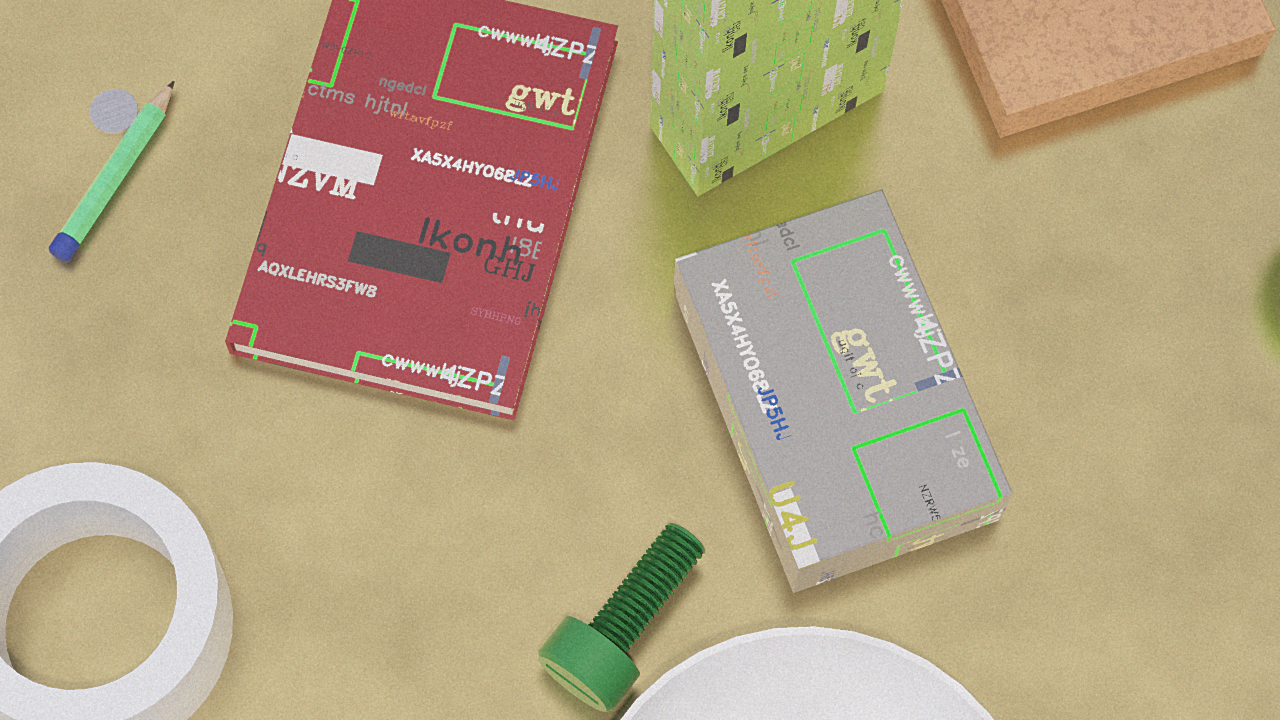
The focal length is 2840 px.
Tell me the distance from the viewpoint to the spot at pixel [206, 349]. Measure in cm. A rough figure will do.
119 cm.

How far is the coin at [113, 111] from the box at [840, 390]? Measure in cm. A rough figure will do.
34 cm.

Not the pixel distance, the real one: how far is the spot at pixel [799, 84] from the bolt at [620, 622]? Measure in cm. A rough figure will do.
23 cm.

Tell me the distance between the spot at pixel [657, 420] and the spot at pixel [206, 349]. Measure in cm. A rough figure will do.
19 cm.

From where this photo was taken, how far away is the bolt at [620, 622]? Measure in cm. A rough figure will do.
112 cm.

Estimate the distance from the camera to the coin at [113, 111]. Measure in cm. A rough figure will do.
122 cm.

